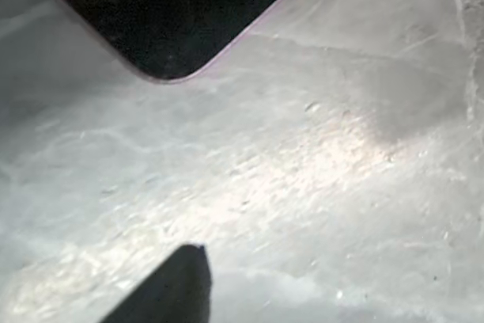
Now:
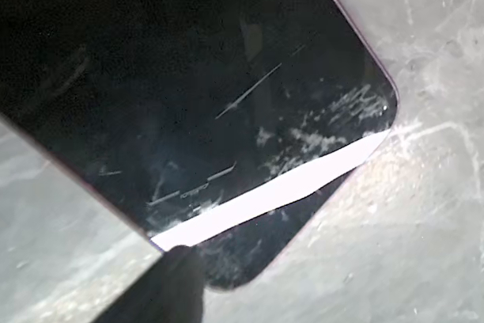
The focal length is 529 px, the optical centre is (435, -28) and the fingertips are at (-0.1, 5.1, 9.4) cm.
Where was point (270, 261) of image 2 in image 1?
[214, 66]
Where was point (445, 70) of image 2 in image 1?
out of view
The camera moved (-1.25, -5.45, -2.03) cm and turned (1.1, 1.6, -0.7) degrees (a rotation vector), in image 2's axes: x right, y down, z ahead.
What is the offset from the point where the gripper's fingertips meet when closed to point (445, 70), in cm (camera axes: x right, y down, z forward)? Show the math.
Same point in image 1: out of view, so can't triangulate
Estimated depth: about 18.5 cm
Right of the camera: about 0.4 cm
Down from the camera: about 3.2 cm
From the fingertips = (right, down, depth) - fingertips = (0.4, 3.2, 18.5) - (-0.1, 5.1, 9.4) = (0.5, -1.9, 9.1) cm
Would the fingertips close on that exact spot? no
